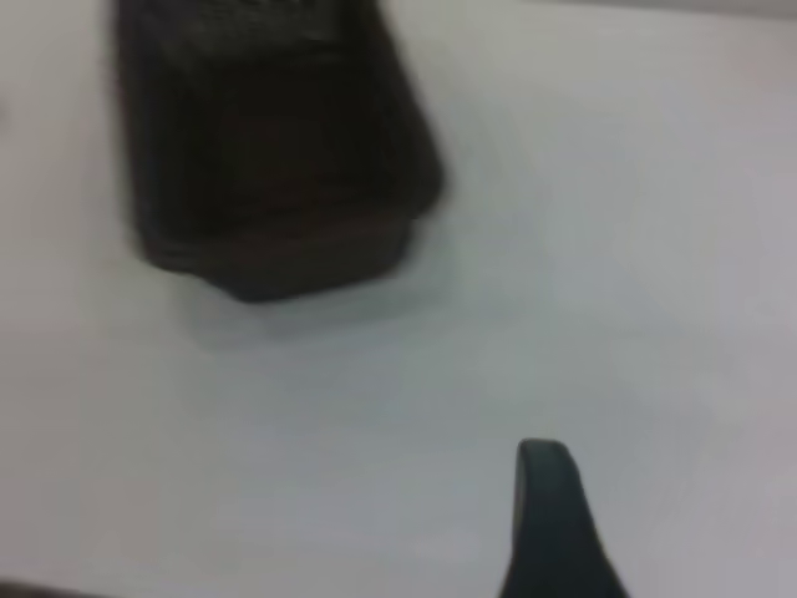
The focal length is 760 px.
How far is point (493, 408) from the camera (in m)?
0.484
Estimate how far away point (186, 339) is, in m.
0.519
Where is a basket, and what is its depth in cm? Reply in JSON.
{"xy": [280, 150], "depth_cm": 57.4}
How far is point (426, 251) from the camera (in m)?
0.554
